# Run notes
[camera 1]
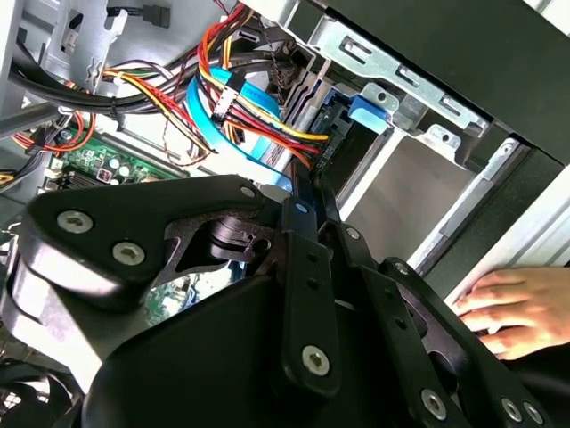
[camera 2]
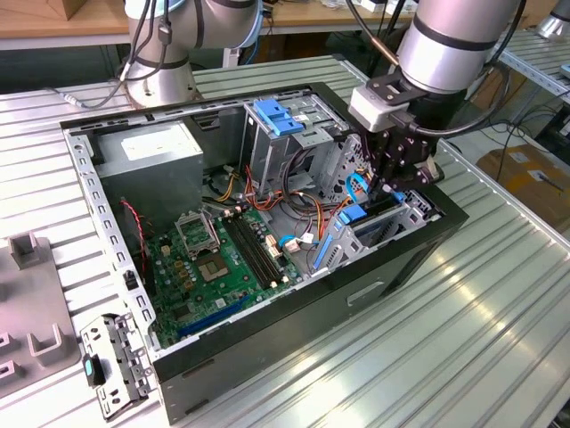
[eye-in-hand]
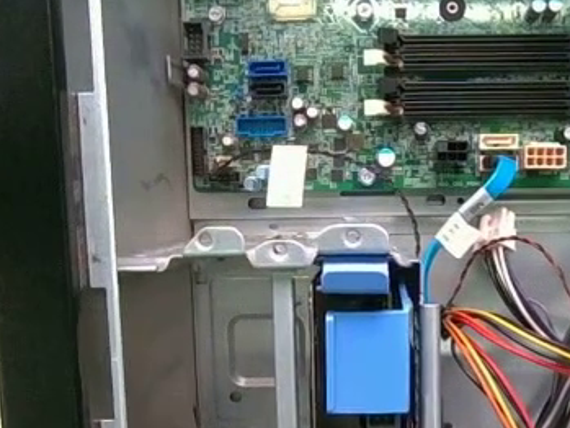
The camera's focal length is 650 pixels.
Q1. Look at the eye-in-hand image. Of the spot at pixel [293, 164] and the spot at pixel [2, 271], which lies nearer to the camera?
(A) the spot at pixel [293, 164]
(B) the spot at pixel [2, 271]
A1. (B)

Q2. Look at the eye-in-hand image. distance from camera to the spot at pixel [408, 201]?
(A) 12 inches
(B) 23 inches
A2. (A)

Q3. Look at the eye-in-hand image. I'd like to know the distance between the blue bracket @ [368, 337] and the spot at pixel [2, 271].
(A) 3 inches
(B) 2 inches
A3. (A)

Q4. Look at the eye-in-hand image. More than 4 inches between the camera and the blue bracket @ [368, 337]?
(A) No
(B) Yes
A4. (B)

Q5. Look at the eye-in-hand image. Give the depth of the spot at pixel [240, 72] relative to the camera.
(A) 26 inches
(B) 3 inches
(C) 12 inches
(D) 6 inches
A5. (C)

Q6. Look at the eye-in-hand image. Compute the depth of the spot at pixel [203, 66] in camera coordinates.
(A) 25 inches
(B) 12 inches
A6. (B)

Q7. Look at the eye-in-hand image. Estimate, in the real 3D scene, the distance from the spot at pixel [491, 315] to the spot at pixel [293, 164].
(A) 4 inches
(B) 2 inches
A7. (A)

